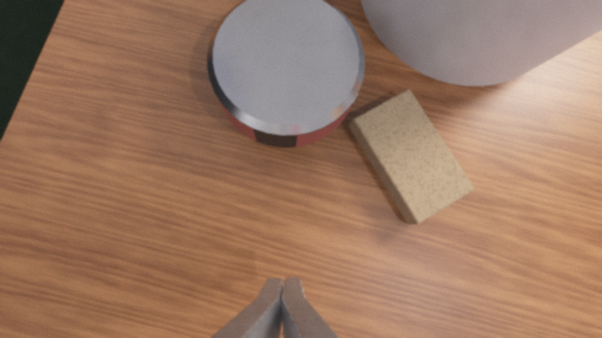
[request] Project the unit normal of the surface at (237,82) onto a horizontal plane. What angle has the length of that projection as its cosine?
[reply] 90 deg
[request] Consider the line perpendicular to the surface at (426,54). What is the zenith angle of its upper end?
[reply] 87 deg
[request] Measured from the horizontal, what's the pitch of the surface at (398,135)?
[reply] 0 deg
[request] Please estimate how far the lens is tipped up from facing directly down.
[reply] 11 deg
